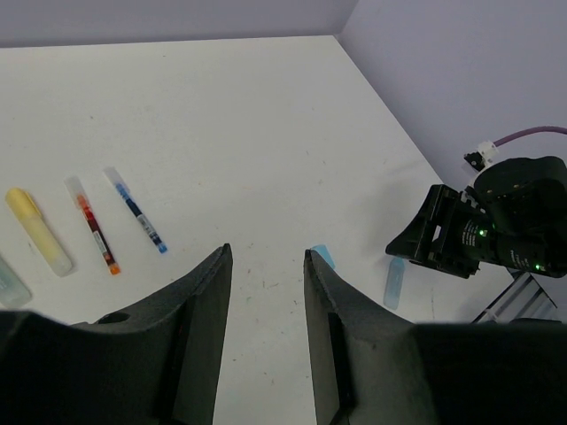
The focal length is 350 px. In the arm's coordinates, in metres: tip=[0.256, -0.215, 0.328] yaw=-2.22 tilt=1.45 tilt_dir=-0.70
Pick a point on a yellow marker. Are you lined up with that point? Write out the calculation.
Yellow marker: at (19, 199)
Where the gripper would land if it went straight down: (171, 363)
Offset right in the image ≈ -0.203 m
Offset up in the image ≈ 0.156 m
Image right, in the arm's axes = (cos(yaw), sin(yaw)) = (cos(-2.22), sin(-2.22)) = (-0.605, -0.797)
Image up, in the arm's axes = (-sin(yaw), cos(yaw)) = (0.797, -0.605)
Move = offset right × image right + offset up × image up = -0.203 × (-0.605, -0.797) + 0.156 × (0.797, -0.605) = (0.247, 0.067) m
New position = tip + move = (0.256, -0.215) + (0.247, 0.067) = (0.503, -0.148) m
Length of the move = √(0.247² + 0.067²) = 0.256 m
Lined up (within 0.02 m)? 0.256 ≥ 0.02, so no
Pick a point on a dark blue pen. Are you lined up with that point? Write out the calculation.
Dark blue pen: at (111, 172)
Where the gripper would land if it went straight down: (171, 363)
Offset right in the image ≈ -0.124 m
Offset up in the image ≈ 0.232 m
Image right, in the arm's axes = (cos(yaw), sin(yaw)) = (cos(-2.22), sin(-2.22)) = (-0.605, -0.797)
Image up, in the arm's axes = (-sin(yaw), cos(yaw)) = (0.797, -0.605)
Move = offset right × image right + offset up × image up = -0.124 × (-0.605, -0.797) + 0.232 × (0.797, -0.605) = (0.260, -0.042) m
New position = tip + move = (0.256, -0.215) + (0.260, -0.042) = (0.516, -0.257) m
Length of the move = √(0.260² + (-0.042)²) = 0.263 m
Lined up (within 0.02 m)? 0.263 ≥ 0.02, so no
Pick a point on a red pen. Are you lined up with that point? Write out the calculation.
Red pen: at (73, 185)
Where the gripper would land if it went straight down: (171, 363)
Offset right in the image ≈ -0.160 m
Offset up in the image ≈ 0.200 m
Image right, in the arm's axes = (cos(yaw), sin(yaw)) = (cos(-2.22), sin(-2.22)) = (-0.605, -0.797)
Image up, in the arm's axes = (-sin(yaw), cos(yaw)) = (0.797, -0.605)
Move = offset right × image right + offset up × image up = -0.160 × (-0.605, -0.797) + 0.200 × (0.797, -0.605) = (0.256, 0.007) m
New position = tip + move = (0.256, -0.215) + (0.256, 0.007) = (0.512, -0.208) m
Length of the move = √(0.256² + 0.007²) = 0.256 m
Lined up (within 0.02 m)? 0.256 ≥ 0.02, so no
